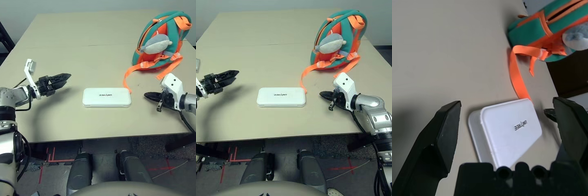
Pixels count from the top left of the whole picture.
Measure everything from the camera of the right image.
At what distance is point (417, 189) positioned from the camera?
2.72 inches

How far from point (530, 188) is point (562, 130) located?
2.51 inches

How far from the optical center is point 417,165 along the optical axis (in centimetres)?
7.0

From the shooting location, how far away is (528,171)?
0.206 ft

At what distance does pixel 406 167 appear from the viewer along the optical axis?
0.069 metres

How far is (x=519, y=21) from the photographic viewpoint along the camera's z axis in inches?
18.55

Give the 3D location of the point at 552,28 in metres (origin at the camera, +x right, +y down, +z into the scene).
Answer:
(0.165, -0.185, 0.418)

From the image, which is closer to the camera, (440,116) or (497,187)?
(497,187)

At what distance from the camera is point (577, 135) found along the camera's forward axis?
3.39 inches

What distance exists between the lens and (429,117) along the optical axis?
0.183 m

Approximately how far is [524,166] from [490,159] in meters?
0.154

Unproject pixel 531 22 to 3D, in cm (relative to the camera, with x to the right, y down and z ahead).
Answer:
(11.5, -20.9, 44.1)

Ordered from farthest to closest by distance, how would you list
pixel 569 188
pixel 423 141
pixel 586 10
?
pixel 586 10 → pixel 423 141 → pixel 569 188

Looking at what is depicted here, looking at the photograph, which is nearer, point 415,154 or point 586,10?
point 415,154

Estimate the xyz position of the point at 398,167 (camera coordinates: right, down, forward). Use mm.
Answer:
(-81, 62, 144)

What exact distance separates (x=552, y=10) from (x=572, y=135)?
1.395 ft

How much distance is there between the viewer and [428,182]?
0.078 meters

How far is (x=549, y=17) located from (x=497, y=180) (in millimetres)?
462

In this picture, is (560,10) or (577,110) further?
(560,10)

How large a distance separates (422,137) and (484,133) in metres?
0.135

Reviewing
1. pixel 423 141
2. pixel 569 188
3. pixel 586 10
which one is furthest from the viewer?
pixel 586 10

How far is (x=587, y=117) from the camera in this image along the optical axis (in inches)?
3.46
